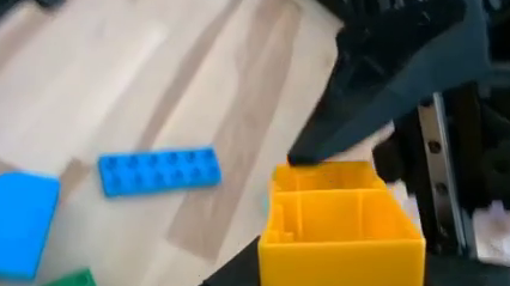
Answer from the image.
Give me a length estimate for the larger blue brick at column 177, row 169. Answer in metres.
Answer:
0.096 m.
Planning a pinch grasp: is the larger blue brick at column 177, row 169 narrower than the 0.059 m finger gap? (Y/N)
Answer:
Y.
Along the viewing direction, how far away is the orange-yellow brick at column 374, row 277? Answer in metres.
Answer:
0.073 m.
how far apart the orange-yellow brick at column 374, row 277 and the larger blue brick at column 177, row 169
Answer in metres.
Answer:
0.277 m.
